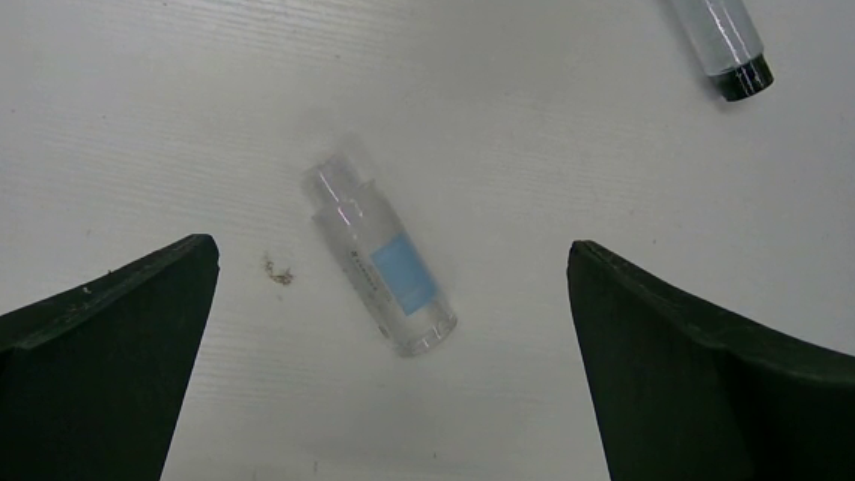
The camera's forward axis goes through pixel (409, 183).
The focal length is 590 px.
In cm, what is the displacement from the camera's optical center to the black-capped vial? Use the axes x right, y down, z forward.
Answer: (18.0, -9.5, 34.5)
